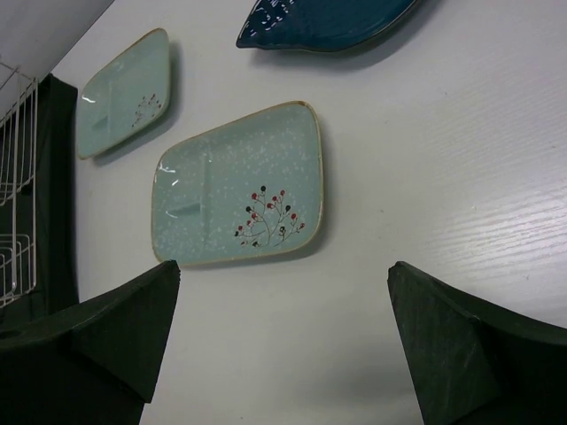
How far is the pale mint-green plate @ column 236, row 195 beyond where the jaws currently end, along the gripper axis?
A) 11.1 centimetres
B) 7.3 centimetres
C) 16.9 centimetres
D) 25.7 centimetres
C
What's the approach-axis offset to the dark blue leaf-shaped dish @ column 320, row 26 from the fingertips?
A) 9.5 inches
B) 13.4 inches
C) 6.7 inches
A
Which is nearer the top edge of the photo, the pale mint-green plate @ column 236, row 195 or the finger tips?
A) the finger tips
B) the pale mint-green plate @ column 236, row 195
B
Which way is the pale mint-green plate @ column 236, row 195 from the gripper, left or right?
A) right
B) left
B
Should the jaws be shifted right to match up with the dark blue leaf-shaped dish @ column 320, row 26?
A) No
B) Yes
B
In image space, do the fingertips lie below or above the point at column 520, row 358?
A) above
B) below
A
